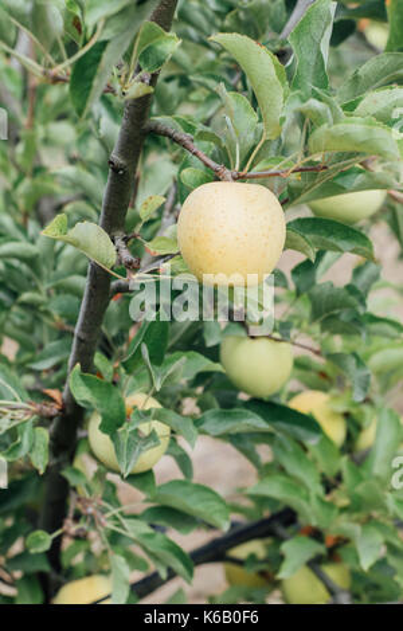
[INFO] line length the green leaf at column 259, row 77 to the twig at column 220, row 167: 2.8 inches
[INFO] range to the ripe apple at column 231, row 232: 28.2 inches
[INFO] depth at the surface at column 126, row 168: 31.0 inches
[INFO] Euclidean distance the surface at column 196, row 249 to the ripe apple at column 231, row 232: 1.1 inches
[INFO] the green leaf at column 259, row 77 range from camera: 28.2 inches
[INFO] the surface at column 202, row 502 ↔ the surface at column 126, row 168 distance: 15.4 inches
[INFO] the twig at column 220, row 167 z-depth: 29.5 inches
